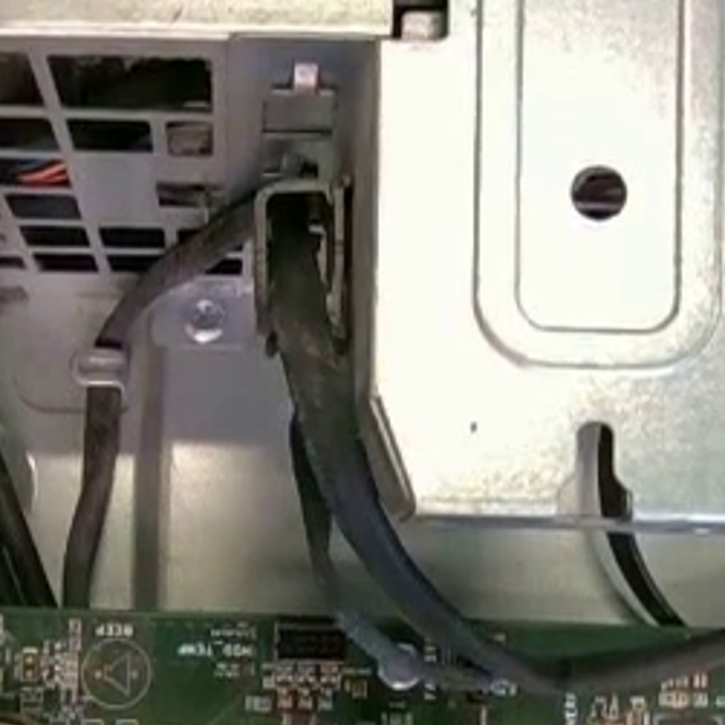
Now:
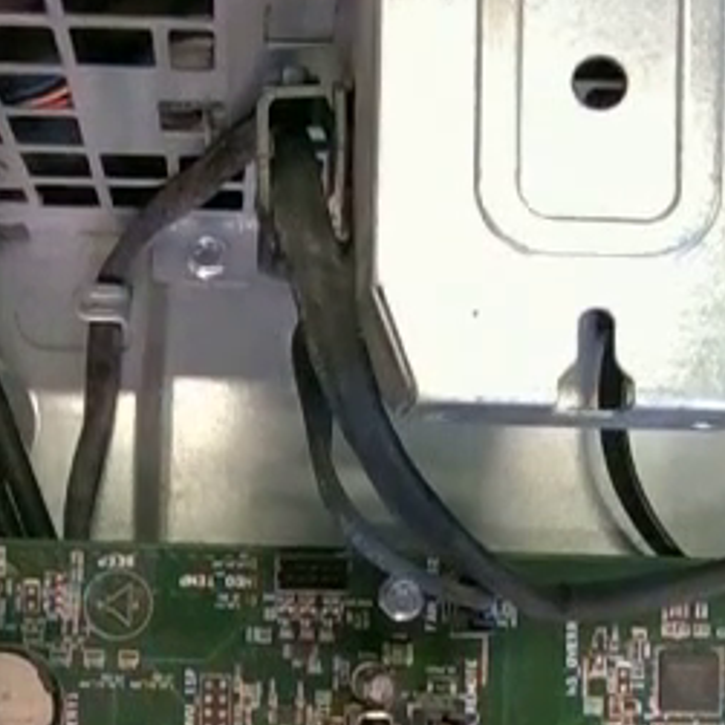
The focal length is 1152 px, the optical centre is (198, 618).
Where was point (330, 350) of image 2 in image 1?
[328, 453]
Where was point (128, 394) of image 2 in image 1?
[127, 457]
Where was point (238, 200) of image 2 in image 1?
[236, 267]
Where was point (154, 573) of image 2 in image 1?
[152, 642]
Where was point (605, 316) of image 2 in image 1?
[604, 428]
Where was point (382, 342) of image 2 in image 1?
[380, 451]
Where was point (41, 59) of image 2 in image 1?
[39, 145]
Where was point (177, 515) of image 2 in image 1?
[175, 580]
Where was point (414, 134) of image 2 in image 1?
[412, 244]
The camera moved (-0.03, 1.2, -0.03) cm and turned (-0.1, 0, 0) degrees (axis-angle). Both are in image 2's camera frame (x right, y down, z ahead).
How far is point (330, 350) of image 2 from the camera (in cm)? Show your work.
Match in image 1: (328, 453)
Lens distortion: small
Without the rotation = (328, 453) rotated by (0.1, 0, 0) degrees = (328, 451)
Shift in y = 451 − 350 = 101 px
Pixels from centre = 451 − 618 = -167 px
Depth = (focal length × move down − pixels from centre × move ahead) / shift = (1152 × 1.2 − (-167) × (-0.03)) / 101 = (1382.4 − 5.01) / 101 = 1377.39 / 101 = 13.6 cm
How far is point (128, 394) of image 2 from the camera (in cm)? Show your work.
Match in image 1: (127, 457)
Lens distortion: small
Without the rotation = (127, 457) rotated by (0.1, 0, 0) degrees = (127, 455)
Shift in y = 455 − 394 = 61 px
Pixels from centre = 455 − 618 = -163 px
Depth = (focal length × move down − pixels from centre × move ahead) / shift = (1152 × 1.2 − (-163) × (-0.03)) / 61 = (1382.4 − 4.89) / 61 = 1377.51 / 61 = 22.6 cm
